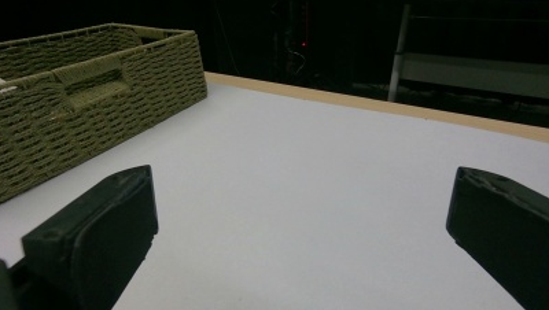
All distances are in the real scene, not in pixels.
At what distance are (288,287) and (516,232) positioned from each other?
7.58 inches

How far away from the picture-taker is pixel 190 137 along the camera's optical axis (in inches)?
17.40

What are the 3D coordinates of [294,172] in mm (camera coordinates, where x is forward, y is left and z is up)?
(359, -24, -21)

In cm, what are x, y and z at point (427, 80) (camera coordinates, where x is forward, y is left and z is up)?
(155.6, -80.2, 39.2)

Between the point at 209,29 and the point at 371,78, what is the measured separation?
0.991 meters

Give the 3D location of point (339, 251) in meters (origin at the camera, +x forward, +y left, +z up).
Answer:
(0.261, -0.057, -0.085)

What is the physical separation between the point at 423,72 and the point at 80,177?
1618 mm

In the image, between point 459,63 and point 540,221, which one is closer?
point 540,221

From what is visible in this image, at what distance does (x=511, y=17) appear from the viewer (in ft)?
4.303

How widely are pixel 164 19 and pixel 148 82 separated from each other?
1060 millimetres

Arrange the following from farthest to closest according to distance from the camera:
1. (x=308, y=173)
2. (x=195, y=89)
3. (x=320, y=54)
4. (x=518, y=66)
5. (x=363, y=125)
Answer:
(x=320, y=54) → (x=518, y=66) → (x=195, y=89) → (x=363, y=125) → (x=308, y=173)

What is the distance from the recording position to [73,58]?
22.93 inches

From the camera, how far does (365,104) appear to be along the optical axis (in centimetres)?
54.8

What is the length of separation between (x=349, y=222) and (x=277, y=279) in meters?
0.090

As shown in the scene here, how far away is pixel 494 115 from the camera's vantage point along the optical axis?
5.582 feet

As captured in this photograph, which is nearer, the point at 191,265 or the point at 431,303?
the point at 431,303

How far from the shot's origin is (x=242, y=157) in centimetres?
39.3

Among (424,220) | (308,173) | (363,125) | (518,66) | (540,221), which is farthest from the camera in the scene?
(518,66)

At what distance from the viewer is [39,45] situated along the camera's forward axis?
532 mm

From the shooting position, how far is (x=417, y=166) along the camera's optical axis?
0.353 metres

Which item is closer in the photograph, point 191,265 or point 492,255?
point 492,255

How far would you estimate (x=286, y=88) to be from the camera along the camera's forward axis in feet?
2.044

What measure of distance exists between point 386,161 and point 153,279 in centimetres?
28.4
